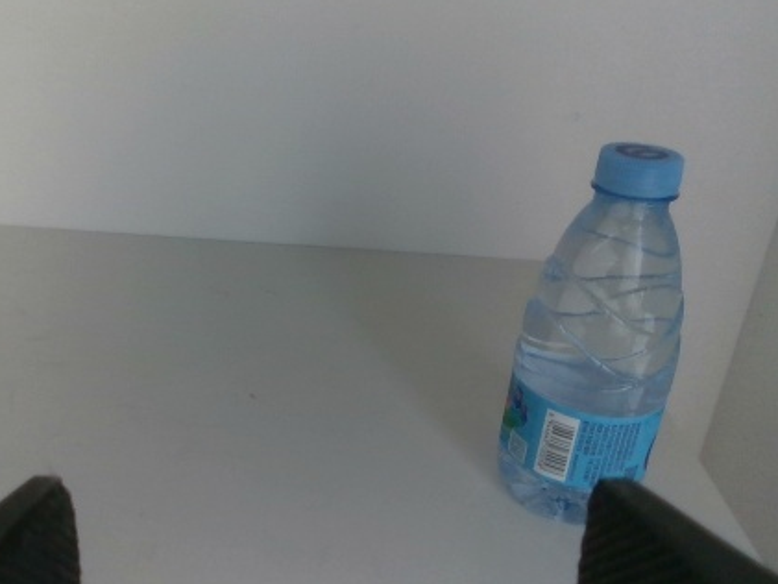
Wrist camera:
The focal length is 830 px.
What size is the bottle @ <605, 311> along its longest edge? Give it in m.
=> approx. 0.163 metres
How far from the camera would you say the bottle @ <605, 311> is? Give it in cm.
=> approx. 33.3 centimetres
